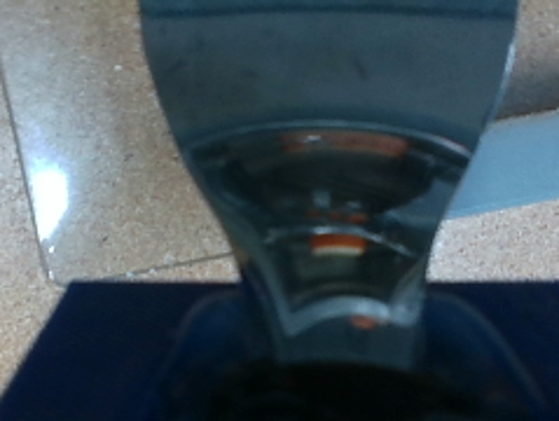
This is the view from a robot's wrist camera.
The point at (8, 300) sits 10 inches from the camera.
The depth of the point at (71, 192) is 9 inches.
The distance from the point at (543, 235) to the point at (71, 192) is 6 inches.
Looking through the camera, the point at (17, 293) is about 10 inches away.
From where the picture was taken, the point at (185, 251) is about 10 inches away.
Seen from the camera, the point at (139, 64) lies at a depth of 9 inches.
